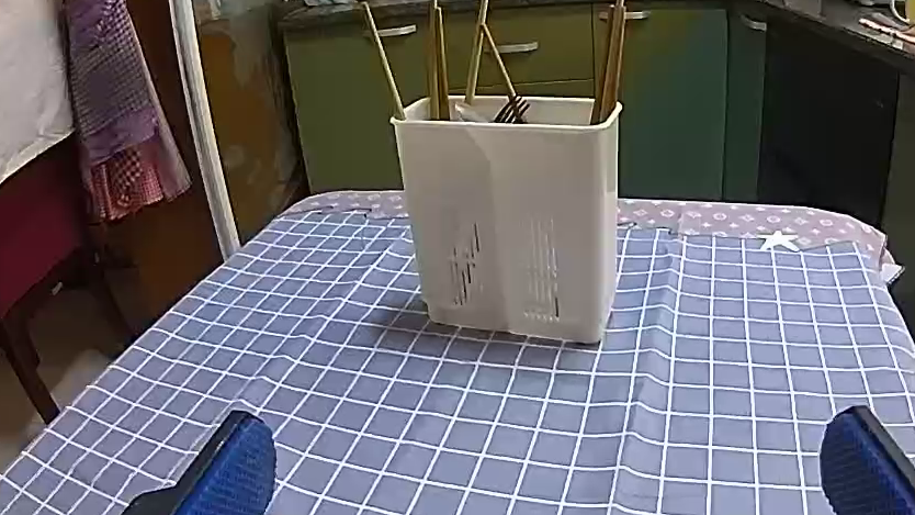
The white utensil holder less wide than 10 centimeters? no
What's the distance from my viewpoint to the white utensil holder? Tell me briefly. Looks like 43.2 centimeters.
